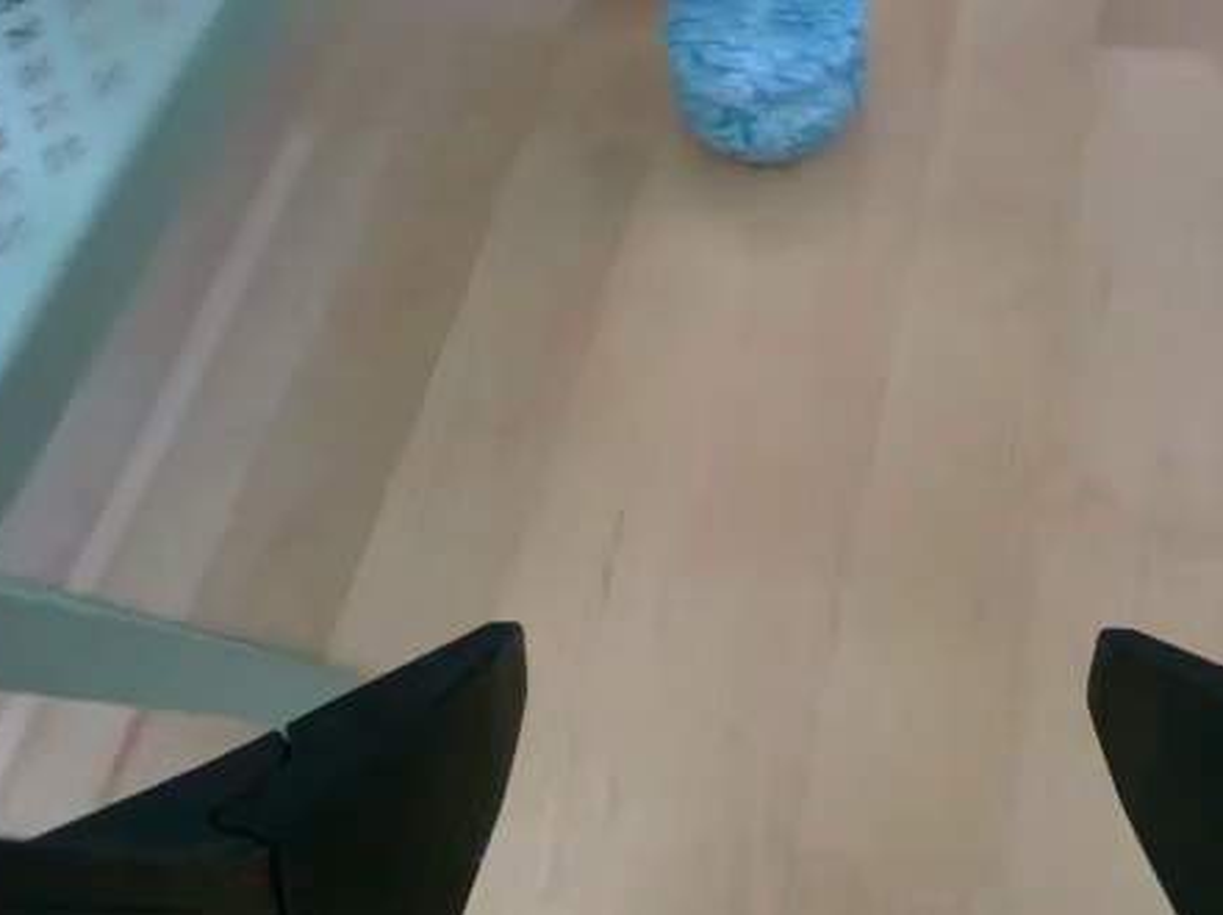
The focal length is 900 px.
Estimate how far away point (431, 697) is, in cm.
8.3
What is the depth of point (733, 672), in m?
0.236
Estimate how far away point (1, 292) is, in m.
0.132
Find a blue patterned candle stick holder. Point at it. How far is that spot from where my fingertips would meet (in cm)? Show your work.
Where the fingertips would meet: at (804, 664), depth ≈ 11.0 cm
Blue patterned candle stick holder: at (764, 54), depth ≈ 26.0 cm
Ahead = object depth - fingertip depth = 26.0 - 11.0 = 15.0 cm
Right of the fingertips ≈ 0.2 cm
Down from the fingertips ≈ -15.1 cm
Distance = √(ahead² + right² + down²) = √(15.0² + 0.2² + (-15.1)²) = 21.3 cm
